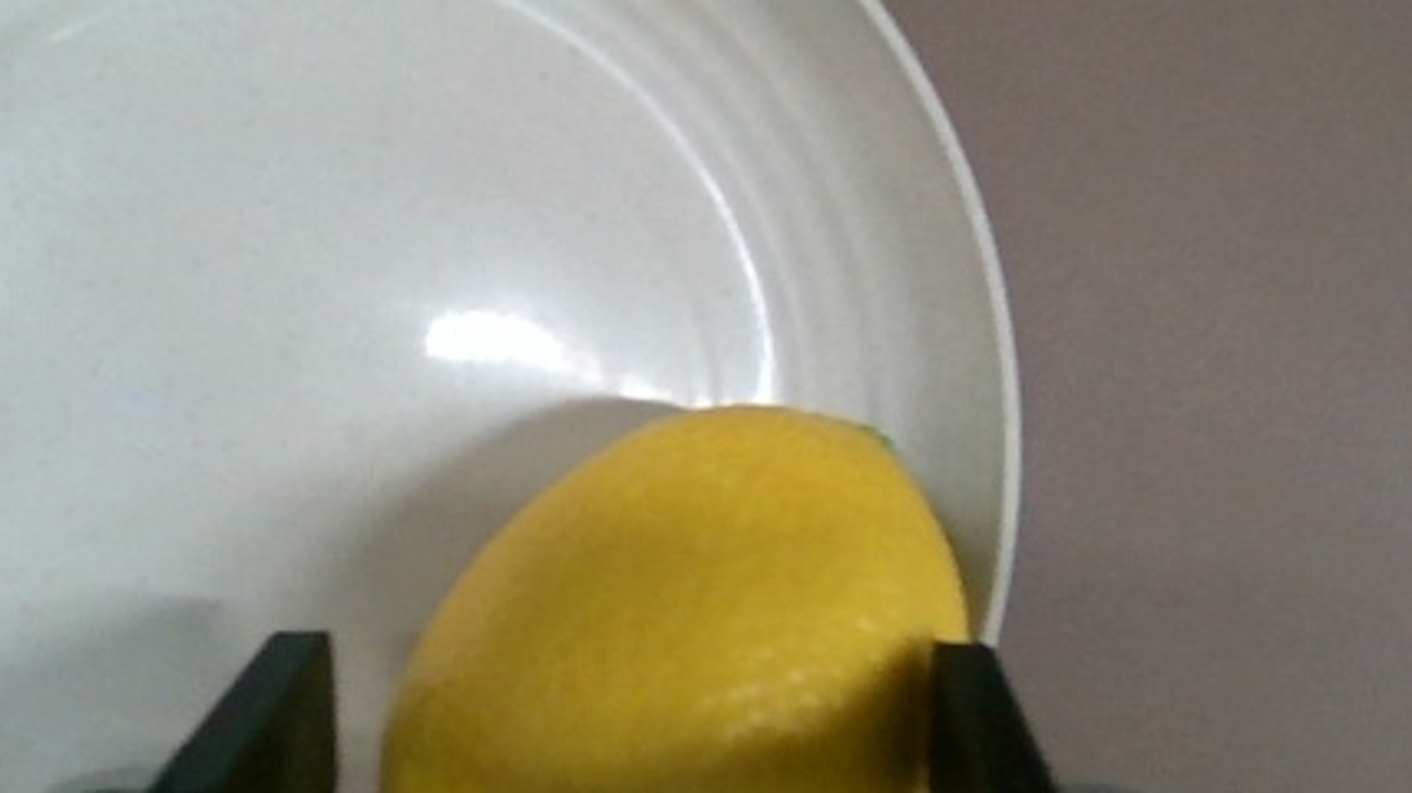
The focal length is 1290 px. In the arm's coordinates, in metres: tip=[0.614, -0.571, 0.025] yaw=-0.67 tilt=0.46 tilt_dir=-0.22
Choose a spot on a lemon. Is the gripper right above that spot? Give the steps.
Lemon: pixel (656, 731)
Spot straight below the gripper: (627, 726)
Gap right in the image ≈ -0.006 m (as if seen from straight overhead; perspective puts the point's pixel right of the landing spot)
Gap up in the image ≈ 0.006 m
Image right, in the arm's axes = (cos(yaw), sin(yaw)) = (cos(-0.67), sin(-0.67)) = (0.784, -0.621)
Image up, in the arm's axes = (-sin(yaw), cos(yaw)) = (0.621, 0.784)
Move = gap right × image right + gap up × image up = -0.006 × (0.784, -0.621) + 0.006 × (0.621, 0.784) = (-0.001, 0.008) m
Goal = tip + move = (0.614, -0.571) + (-0.001, 0.008) = (0.613, -0.563) m
Length of the move = √((-0.001)² + 0.008²) = 0.008 m
Lined up (within 0.02 m)? 0.008 < 0.02, so yes
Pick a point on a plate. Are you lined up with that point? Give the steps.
Plate: pixel (229, 113)
Spot straight below the gripper: (627, 726)
Gap right in the image ≈ -0.048 m
Gap up in the image ≈ 0.082 m
Image right, in the arm's axes = (cos(yaw), sin(yaw)) = (cos(-0.67), sin(-0.67)) = (0.784, -0.621)
Image up, in the arm's axes = (-sin(yaw), cos(yaw)) = (0.621, 0.784)
Move = gap right × image right + gap up × image up = -0.048 × (0.784, -0.621) + 0.082 × (0.621, 0.784) = (0.013, 0.094) m
Goal = tip + move = (0.614, -0.571) + (0.013, 0.094) = (0.627, -0.477) m
Length of the move = √(0.013² + 0.094²) = 0.095 m
Lined up (within 0.02 m)? 0.095 ≥ 0.02, so no
